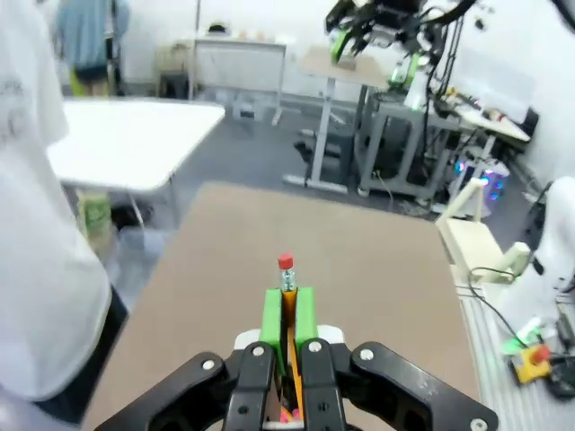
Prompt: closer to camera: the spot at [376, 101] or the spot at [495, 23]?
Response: spot at [376, 101]

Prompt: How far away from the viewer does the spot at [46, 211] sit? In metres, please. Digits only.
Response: 0.42

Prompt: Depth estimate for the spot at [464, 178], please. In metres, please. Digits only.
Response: 2.42

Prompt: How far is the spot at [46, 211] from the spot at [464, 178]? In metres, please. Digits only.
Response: 2.75

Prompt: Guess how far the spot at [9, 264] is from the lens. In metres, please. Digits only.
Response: 0.33

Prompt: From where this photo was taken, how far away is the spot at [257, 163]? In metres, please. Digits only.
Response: 2.79

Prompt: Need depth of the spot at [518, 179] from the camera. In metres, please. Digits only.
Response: 3.38

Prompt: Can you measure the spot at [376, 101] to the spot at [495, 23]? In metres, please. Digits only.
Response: 2.68

